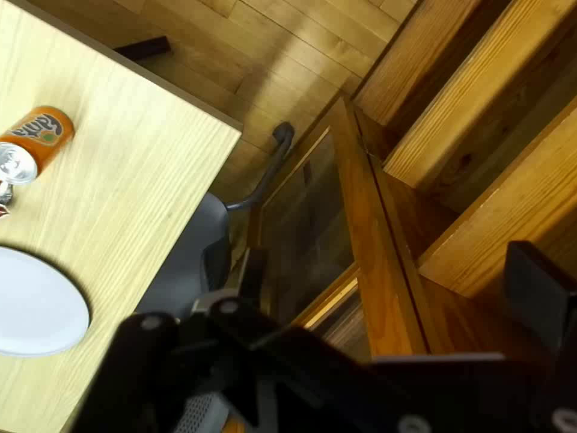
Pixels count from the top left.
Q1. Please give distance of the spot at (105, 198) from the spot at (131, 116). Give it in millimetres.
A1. About 140 millimetres.

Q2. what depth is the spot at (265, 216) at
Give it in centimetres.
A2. About 126.0 centimetres.

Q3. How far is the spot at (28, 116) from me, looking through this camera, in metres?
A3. About 0.553 metres.

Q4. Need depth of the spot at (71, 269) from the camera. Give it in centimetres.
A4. About 73.4 centimetres.

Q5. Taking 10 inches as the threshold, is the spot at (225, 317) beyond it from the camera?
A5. Nope.

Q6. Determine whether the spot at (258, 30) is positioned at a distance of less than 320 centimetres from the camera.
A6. Yep.

